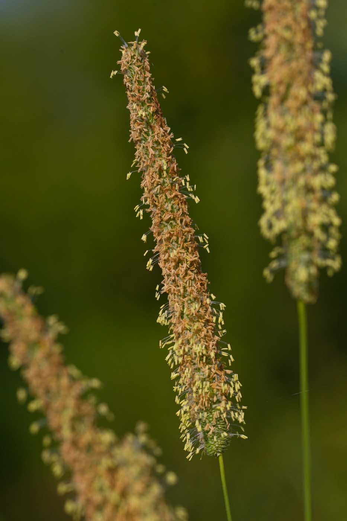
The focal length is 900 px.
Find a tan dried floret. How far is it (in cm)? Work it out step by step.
Pixel: (181, 274)
Edge pixels: (137, 33), (219, 452)
Size in pixels = √((219 − 137)² + (452 − 33)²) = 427 px
Actual size ≈ 8.3 cm
Distance from the camera = focal length × actual size ÷ size in pixels = 900 × 8.3 ÷ 427 = 17.5 cm
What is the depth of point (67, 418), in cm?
12.7
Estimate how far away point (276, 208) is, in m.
0.144
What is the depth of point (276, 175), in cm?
14.2
